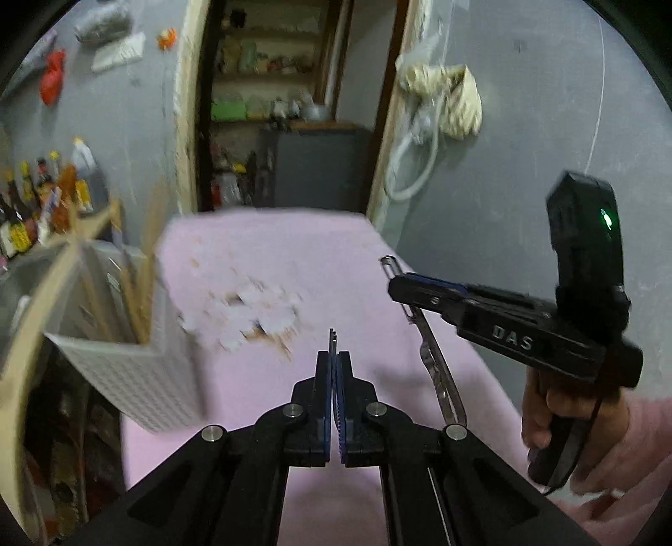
**Compute the depth of the hose at (441, 101) in camera coordinates.**
0.560 m

**How far are the hose at (441, 101) and the surface at (441, 215) from each other?**
0.394 m

**the depth at the surface at (490, 178)?**
0.586 m

**Which one is less deep in the scene, the white perforated utensil holder at (126, 361) or the pink flowered tablecloth at (269, 261)?**
the white perforated utensil holder

**what is distance of the surface at (198, 227) to the camera**
0.462 m

**Tell me the distance from the camera to the surface at (343, 97).**
1.370 m

**How far does the surface at (468, 179) lie from the point of view of this shot?**
0.662 m

**Which is farther away in this picture, the surface at (433, 91) or the surface at (441, 215)?**
the surface at (441, 215)

